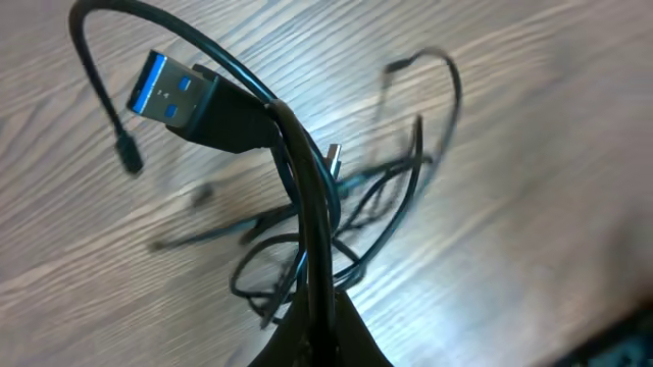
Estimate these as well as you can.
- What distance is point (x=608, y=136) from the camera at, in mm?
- 367 millimetres
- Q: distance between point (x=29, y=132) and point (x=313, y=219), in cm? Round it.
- 34 centimetres
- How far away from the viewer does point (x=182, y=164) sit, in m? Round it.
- 0.30 metres
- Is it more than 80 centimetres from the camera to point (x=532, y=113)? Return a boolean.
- false
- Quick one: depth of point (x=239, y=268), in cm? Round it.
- 32 centimetres
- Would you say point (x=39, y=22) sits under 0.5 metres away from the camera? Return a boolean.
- true
